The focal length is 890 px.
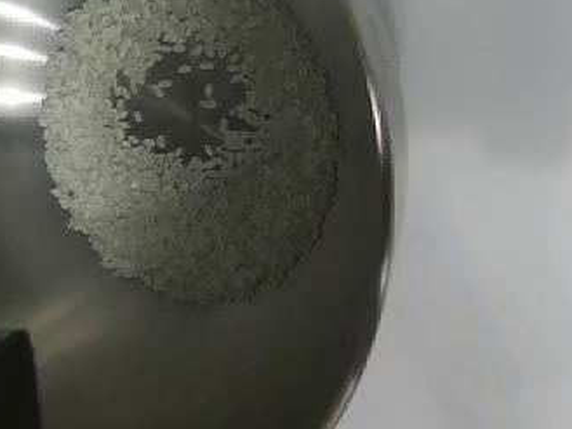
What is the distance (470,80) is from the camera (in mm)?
251

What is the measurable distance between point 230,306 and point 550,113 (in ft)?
0.360

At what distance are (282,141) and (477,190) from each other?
59 millimetres

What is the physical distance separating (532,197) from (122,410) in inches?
5.04

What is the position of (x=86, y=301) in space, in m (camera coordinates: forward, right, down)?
(0.282, -0.061, 0.027)

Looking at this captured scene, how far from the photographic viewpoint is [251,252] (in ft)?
0.889

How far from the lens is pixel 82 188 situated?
0.953ft

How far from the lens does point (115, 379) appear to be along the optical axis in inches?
10.31

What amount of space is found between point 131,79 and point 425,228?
0.336 ft

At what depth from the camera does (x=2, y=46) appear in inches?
10.96

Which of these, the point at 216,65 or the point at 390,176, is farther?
the point at 216,65

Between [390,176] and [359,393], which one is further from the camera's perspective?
[359,393]

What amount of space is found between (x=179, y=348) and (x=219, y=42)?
9.2 centimetres

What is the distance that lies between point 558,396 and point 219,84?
0.135 meters

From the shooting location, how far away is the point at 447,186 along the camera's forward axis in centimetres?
25.9

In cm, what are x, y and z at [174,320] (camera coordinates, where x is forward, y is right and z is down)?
(27.6, -3.4, 3.2)

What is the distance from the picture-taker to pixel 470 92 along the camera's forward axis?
252mm

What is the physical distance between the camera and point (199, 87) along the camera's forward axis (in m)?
0.273

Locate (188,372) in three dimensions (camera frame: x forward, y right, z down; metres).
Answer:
(0.257, -0.027, 0.044)

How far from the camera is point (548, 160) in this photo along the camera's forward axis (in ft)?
0.807
